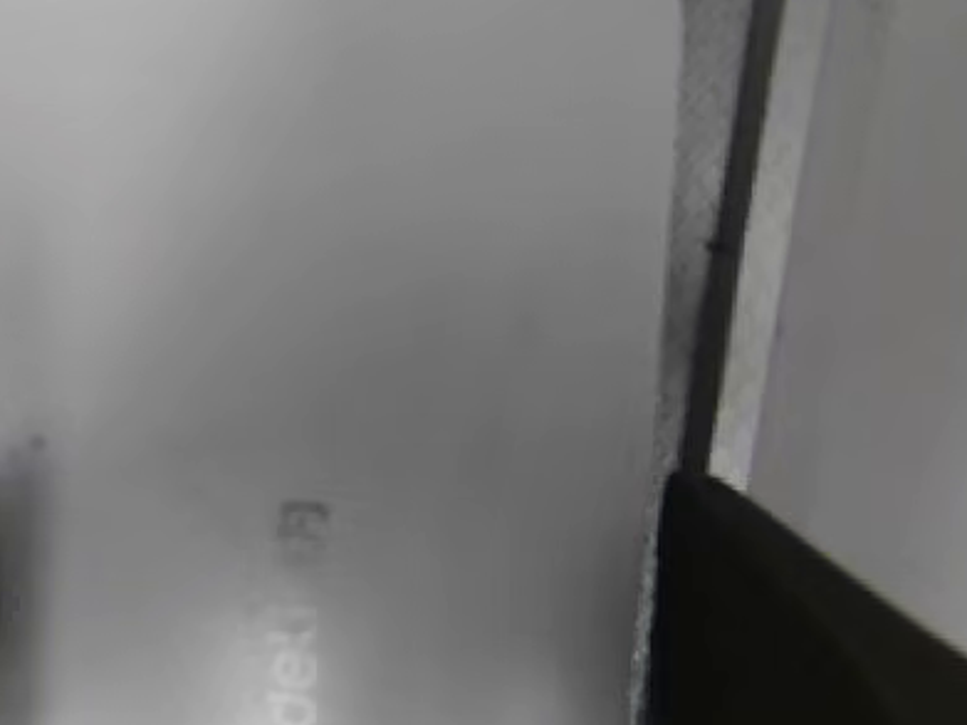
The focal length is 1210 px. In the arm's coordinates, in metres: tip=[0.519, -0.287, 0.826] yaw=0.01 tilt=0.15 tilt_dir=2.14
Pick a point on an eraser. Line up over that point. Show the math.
Eraser: at (317, 305)
Going straight down, the gripper lands at: (310, 563)
Offset right in the image: about 0.000 m
Offset up in the image: about 0.028 m
Image right, in the arm's axes = (cos(yaw), sin(yaw)) = (cos(0.01), sin(0.01)) = (1.000, 0.010)
Image up, in the arm's axes = (-sin(yaw), cos(yaw)) = (-0.010, 1.000)
Move = offset right * image right + offset up * image up = 0.000 * (1.000, 0.010) + 0.028 * (-0.010, 1.000) = (0.000, 0.028) m
Goal = tip + move = (0.519, -0.287) + (0.000, 0.028) = (0.519, -0.259) m
Distance to move = sqrt(0.000^2 + 0.028^2) = 0.028 m
Lined up before moving (within 0.02 m)? 0.028 >= 0.02, so no
